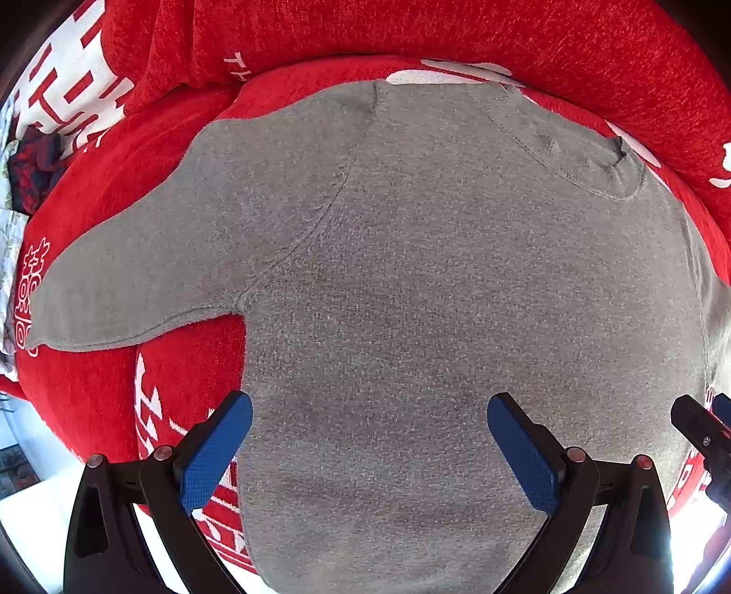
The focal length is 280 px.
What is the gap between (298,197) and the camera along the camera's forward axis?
140 millimetres

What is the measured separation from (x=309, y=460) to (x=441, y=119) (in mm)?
186

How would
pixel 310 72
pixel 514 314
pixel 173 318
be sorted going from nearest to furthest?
pixel 514 314
pixel 173 318
pixel 310 72

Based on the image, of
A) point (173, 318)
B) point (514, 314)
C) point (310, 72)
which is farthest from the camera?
point (310, 72)

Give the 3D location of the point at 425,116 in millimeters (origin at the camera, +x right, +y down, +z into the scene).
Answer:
(33, -112, 132)

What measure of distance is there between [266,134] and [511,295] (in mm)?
164

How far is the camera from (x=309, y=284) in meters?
0.126

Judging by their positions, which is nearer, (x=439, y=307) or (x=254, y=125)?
(x=439, y=307)

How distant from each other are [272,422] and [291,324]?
0.044 metres

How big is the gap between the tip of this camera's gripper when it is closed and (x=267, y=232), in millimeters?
91

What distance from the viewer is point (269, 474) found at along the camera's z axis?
10.7 cm

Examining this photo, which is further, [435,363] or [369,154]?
[369,154]

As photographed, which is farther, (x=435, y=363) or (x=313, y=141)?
(x=313, y=141)

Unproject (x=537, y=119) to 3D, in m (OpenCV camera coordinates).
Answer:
(0.099, -0.111, 0.113)

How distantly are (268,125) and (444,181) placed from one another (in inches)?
4.57

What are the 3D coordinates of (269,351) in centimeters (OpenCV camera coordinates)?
(-4.3, 1.8, 11.8)

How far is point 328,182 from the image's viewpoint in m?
0.140

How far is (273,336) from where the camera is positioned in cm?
12.0

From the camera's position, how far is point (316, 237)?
134 mm

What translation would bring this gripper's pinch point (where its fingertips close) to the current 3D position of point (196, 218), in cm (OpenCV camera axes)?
(-9.7, -8.7, 0.3)

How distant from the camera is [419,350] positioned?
112mm

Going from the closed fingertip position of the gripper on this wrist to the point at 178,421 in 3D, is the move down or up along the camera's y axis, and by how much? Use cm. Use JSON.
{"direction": "down", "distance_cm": 2.5}

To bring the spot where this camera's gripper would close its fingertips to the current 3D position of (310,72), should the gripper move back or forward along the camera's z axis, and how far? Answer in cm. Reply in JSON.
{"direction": "forward", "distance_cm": 5.3}

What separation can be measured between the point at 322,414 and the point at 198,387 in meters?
0.071

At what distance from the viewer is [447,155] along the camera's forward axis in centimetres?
12.9

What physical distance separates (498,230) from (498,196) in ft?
0.066

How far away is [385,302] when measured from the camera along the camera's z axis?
118 millimetres
